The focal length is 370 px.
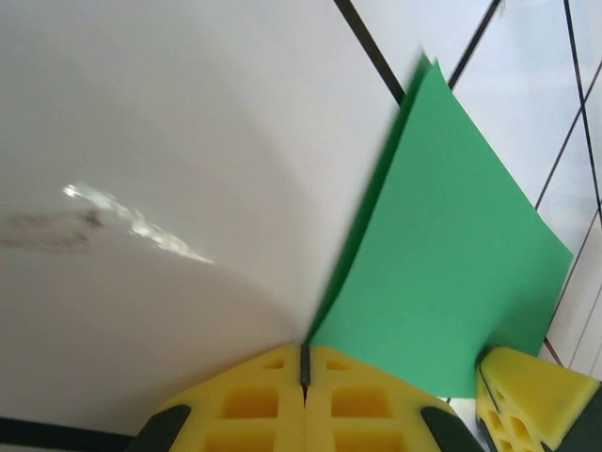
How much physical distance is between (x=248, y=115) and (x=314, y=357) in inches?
2.10

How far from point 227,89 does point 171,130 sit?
13mm

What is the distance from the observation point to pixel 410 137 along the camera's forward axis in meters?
0.11

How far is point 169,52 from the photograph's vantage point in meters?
0.06

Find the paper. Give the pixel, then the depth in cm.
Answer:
(451,254), 13.6 cm

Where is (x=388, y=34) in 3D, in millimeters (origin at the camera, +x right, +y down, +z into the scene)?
(22, -48, 92)

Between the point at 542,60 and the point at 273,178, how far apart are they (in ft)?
0.46

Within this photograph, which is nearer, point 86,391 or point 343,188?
point 86,391

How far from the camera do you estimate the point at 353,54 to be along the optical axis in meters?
0.09

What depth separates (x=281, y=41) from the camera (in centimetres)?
7.4

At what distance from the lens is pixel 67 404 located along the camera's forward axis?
0.06m

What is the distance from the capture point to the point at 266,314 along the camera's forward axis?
0.09 m

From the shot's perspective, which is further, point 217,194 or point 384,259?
point 384,259

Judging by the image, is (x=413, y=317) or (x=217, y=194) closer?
(x=217, y=194)

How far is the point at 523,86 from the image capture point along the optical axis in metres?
0.14

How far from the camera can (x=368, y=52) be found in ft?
0.29

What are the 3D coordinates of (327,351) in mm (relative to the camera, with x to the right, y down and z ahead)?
(7, 28, 85)

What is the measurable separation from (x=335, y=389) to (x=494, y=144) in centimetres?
11.3
